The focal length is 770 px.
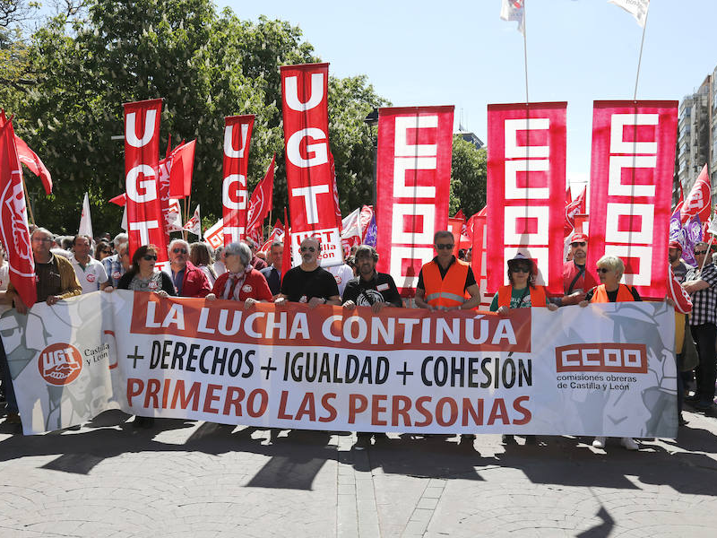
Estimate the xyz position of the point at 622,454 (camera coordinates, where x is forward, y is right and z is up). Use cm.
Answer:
(668, 231, -162)

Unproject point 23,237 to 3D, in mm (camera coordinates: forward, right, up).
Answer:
(7102, -3069, 292)

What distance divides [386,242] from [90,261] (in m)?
3.68

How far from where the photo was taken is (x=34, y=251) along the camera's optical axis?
25.0ft

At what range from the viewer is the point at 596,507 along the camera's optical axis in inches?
203

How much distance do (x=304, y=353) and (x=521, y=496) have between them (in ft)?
8.29

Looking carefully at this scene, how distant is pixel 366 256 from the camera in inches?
287

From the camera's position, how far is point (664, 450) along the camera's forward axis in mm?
6812

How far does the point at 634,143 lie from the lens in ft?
26.6

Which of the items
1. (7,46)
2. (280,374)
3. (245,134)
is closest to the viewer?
(280,374)

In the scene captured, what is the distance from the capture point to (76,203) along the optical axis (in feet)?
86.4

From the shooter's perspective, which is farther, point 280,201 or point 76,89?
point 280,201

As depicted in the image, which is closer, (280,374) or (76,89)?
(280,374)

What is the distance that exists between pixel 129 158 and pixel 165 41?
14845 mm

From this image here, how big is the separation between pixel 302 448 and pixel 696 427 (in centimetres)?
410

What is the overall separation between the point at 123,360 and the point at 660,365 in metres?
4.95

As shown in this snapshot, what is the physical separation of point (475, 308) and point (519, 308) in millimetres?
469

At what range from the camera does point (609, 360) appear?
22.1ft

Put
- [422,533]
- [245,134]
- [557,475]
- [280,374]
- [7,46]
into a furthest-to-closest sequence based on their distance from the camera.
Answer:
1. [7,46]
2. [245,134]
3. [280,374]
4. [557,475]
5. [422,533]

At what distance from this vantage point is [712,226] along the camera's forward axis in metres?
15.0

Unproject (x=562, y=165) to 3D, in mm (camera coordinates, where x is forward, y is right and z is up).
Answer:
(8329, 2220, 1127)

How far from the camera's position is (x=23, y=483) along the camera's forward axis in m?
5.53

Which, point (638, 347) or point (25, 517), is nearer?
point (25, 517)
